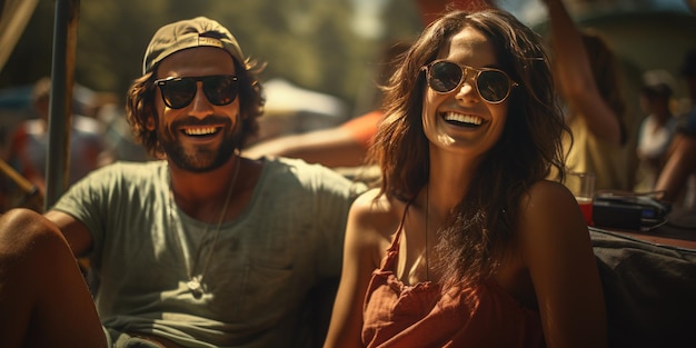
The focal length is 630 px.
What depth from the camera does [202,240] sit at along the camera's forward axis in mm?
2527

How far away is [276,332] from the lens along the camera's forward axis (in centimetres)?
252

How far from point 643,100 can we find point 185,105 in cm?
583

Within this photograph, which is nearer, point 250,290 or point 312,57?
point 250,290

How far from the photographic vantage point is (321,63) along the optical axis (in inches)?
1254

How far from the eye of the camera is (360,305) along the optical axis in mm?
2189

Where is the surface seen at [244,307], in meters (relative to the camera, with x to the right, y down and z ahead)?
(-0.41, 0.53, 2.47)

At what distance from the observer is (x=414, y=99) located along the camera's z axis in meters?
2.18

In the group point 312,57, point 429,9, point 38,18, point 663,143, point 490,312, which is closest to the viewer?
point 490,312

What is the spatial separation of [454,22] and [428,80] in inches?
8.4

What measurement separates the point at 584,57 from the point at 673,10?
19.6 ft

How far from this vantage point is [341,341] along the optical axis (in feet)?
7.20

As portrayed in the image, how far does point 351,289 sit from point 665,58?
7702mm

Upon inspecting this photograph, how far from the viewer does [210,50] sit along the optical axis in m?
2.43

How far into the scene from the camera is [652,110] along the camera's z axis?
21.6 ft

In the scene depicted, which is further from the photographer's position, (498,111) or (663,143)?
(663,143)

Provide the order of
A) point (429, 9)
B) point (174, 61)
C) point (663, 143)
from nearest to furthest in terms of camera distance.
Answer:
point (174, 61) → point (429, 9) → point (663, 143)

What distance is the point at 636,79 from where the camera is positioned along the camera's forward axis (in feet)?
28.3

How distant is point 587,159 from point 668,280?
4.28ft

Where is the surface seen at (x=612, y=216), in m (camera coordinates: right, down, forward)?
(1.01, 0.16, 2.38)

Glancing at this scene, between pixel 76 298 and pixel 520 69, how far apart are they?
1596mm

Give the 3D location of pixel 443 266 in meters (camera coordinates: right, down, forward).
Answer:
(0.31, 0.30, 2.01)

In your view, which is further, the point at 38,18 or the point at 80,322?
the point at 38,18
